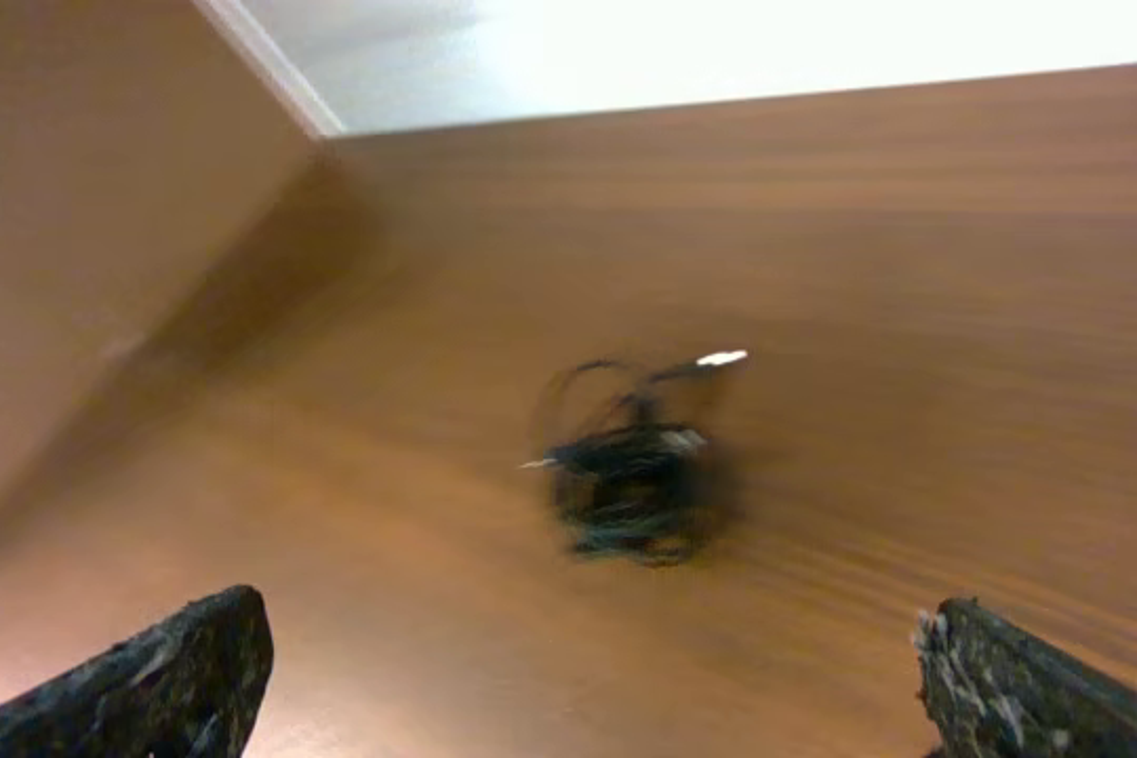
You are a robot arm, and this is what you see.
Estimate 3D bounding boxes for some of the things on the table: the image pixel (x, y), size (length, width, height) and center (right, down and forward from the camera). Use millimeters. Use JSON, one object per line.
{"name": "black coiled cable", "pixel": [632, 481], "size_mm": [140, 112, 23], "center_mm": [30, 46, 431]}

